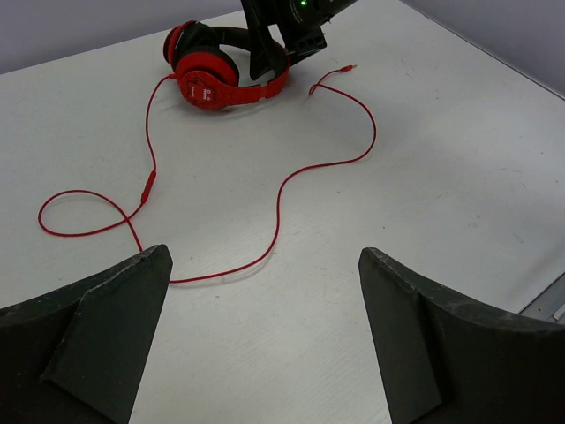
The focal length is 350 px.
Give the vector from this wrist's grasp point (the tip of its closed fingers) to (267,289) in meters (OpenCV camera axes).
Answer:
(-0.004, 0.062, 0.222)

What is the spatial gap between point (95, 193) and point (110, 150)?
0.250 ft

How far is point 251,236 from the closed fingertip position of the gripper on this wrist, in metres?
0.259

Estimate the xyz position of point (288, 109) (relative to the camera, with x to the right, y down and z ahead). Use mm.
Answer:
(19, -162, 532)

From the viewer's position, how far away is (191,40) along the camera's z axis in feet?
1.635

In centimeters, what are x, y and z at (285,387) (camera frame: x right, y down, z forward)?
(0.9, 15.9, 32.0)

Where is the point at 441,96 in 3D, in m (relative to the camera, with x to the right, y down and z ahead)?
(0.275, -0.197, 0.570)

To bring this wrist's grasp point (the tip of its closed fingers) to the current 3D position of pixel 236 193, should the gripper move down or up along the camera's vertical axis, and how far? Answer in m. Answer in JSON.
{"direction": "up", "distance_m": 0.044}

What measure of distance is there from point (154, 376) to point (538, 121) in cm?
65.4

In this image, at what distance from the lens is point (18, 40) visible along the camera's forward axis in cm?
54.3

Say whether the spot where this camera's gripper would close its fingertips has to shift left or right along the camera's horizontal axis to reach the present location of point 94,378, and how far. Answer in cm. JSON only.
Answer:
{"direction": "left", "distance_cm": 4.3}

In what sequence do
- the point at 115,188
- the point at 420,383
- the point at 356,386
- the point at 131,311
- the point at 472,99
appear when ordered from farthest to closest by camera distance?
the point at 472,99
the point at 115,188
the point at 356,386
the point at 131,311
the point at 420,383

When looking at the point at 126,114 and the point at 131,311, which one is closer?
the point at 131,311

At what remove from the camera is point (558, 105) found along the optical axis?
573mm

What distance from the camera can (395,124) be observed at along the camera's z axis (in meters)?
0.527

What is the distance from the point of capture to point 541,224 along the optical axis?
436mm

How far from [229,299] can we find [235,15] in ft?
1.907

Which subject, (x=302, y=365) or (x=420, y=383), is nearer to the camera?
(x=420, y=383)

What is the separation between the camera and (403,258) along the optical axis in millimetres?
401

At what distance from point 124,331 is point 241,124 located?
17.17 inches

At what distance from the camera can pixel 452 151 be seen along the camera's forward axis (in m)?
0.501

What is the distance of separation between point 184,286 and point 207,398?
0.112 m

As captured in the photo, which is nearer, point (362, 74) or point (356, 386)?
point (356, 386)

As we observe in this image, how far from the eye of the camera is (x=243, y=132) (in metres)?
0.501

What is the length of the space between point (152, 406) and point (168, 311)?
8.6cm

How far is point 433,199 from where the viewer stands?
0.451 metres

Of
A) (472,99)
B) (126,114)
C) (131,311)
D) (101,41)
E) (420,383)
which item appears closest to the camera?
(420,383)
